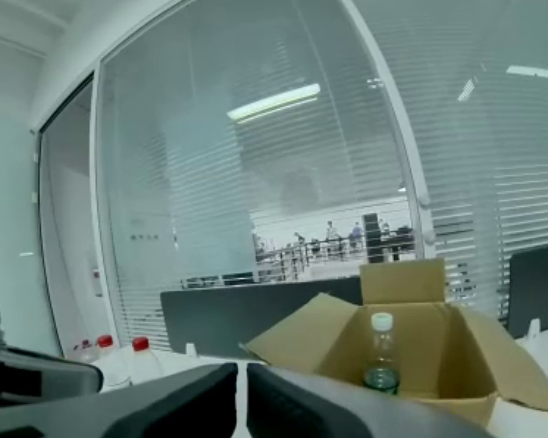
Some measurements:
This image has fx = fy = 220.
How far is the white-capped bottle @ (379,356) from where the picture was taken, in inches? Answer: 12.0
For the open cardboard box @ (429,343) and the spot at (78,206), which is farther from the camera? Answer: spot at (78,206)
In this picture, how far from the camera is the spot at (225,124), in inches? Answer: 29.8
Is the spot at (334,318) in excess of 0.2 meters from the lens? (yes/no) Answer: Yes.
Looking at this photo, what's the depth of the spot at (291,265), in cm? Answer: 68.2
